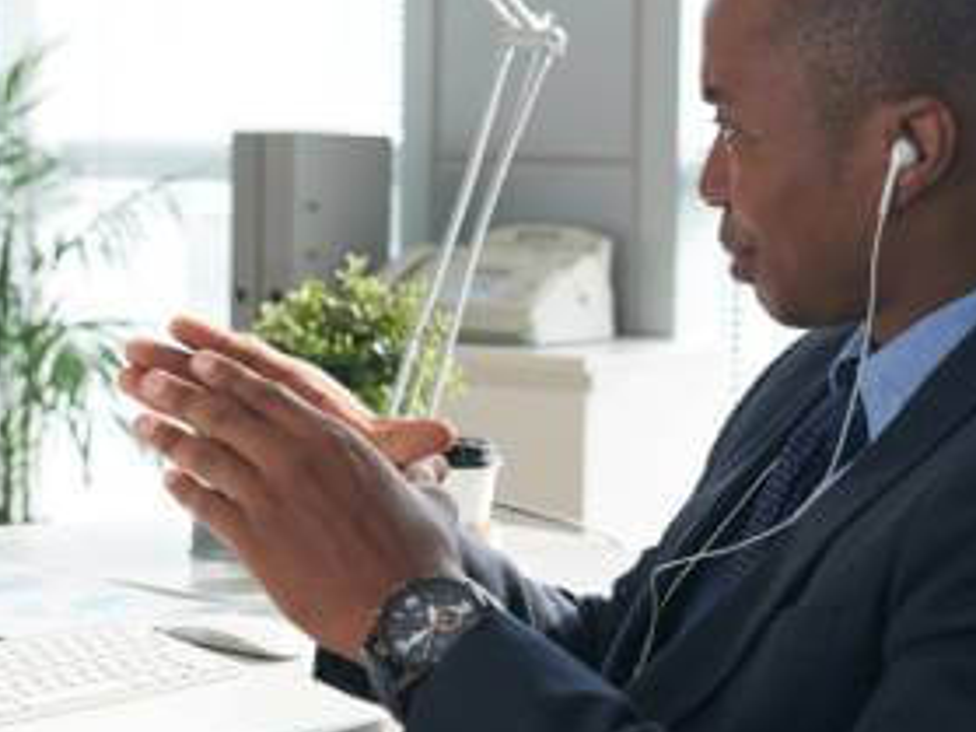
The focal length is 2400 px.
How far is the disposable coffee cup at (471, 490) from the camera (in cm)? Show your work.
Endpoints: (478, 437), (466, 527)
True size ≈ 8.2 cm
Apparent size = √((478 − 466)² + (527 − 437)²) = 91 px
Distance from the camera = focal length × true size ÷ apparent size = 2400 × 8.2 ÷ 91 = 216.3 cm
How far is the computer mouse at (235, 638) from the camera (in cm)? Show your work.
Endpoints: (164, 633), (307, 642)
True size ≈ 11.2 cm
Apparent size = √((307 − 164)² + (642 − 633)²) = 143 px
Distance from the camera = focal length × true size ÷ apparent size = 2400 × 11.2 ÷ 143 = 188.0 cm
